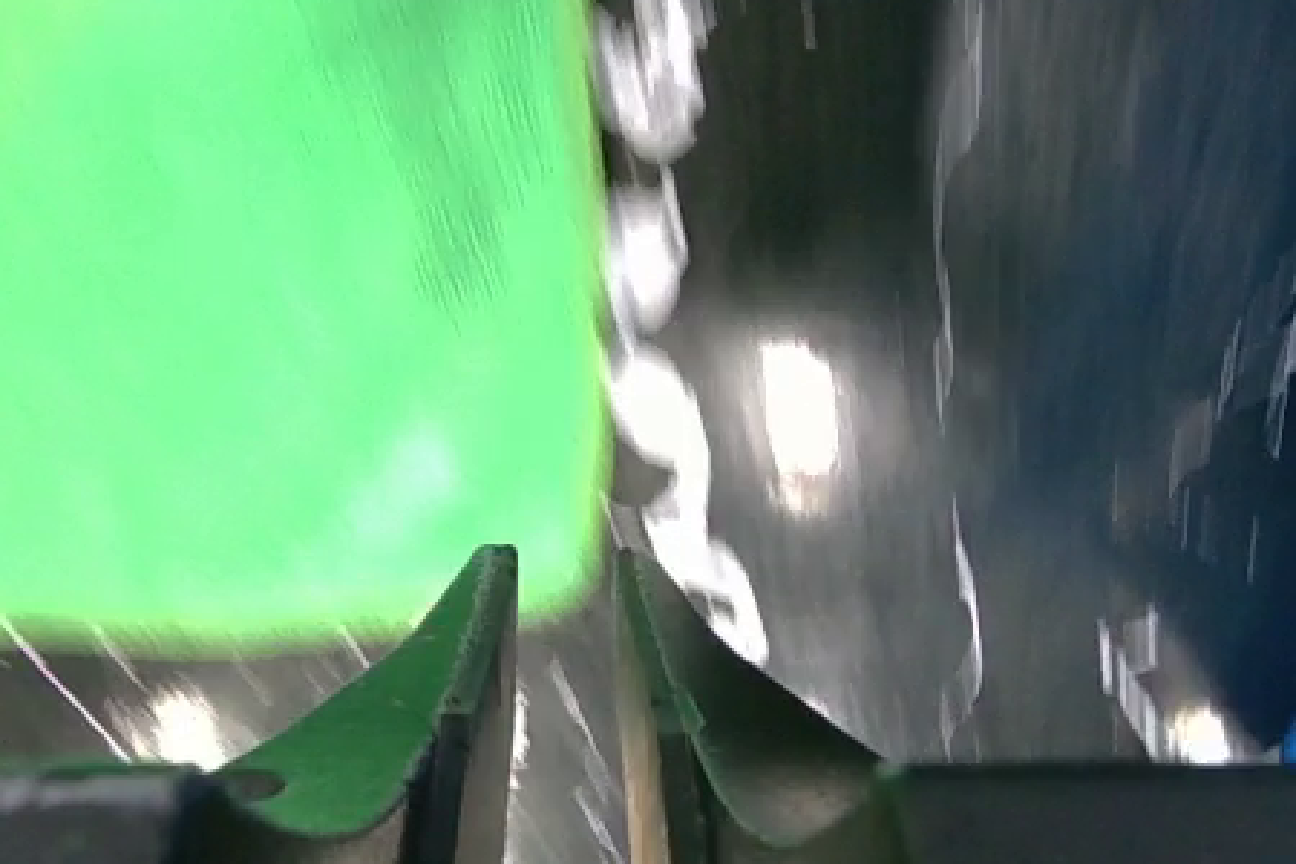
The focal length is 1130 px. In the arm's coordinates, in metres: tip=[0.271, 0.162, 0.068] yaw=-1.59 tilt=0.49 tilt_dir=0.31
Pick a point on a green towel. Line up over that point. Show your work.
Green towel: pixel (125, 214)
Where the gripper would land: (623, 404)
Gap right in the picture ≈ -0.088 m
Gap up in the picture ≈ 0.034 m
Picture right, in the arm's axes = (cos(yaw), sin(yaw)) = (cos(-1.59), sin(-1.59)) = (-0.019, -1.000)
Picture up, in the arm's axes = (-sin(yaw), cos(yaw)) = (1.000, -0.019)
Move = gap right * picture right + gap up * picture up = -0.088 * (-0.019, -1.000) + 0.034 * (1.000, -0.019) = (0.036, 0.087) m
New position = tip + move = (0.271, 0.162) + (0.036, 0.087) = (0.307, 0.249) m
Distance to move = sqrt(0.036^2 + 0.087^2) = 0.094 m
Lined up already (within 0.02 m)? 0.094 >= 0.02, so no
